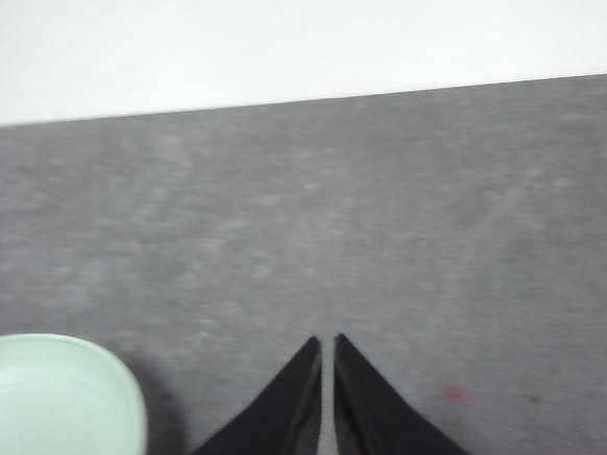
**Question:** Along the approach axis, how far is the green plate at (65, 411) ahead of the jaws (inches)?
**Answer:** Roughly 4.1 inches

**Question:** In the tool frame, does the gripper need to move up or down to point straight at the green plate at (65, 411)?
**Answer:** Down

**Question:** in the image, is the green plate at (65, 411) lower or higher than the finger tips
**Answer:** Lower

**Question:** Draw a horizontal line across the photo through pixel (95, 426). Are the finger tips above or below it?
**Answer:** Above

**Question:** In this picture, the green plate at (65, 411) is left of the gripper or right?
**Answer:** Left

